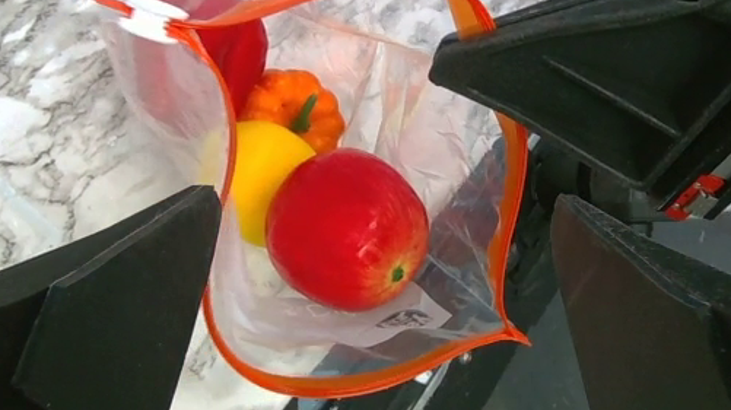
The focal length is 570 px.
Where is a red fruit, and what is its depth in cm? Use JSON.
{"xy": [346, 218], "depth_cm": 26.1}
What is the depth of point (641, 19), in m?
0.159
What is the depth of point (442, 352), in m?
0.231
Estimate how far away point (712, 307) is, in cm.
7.6
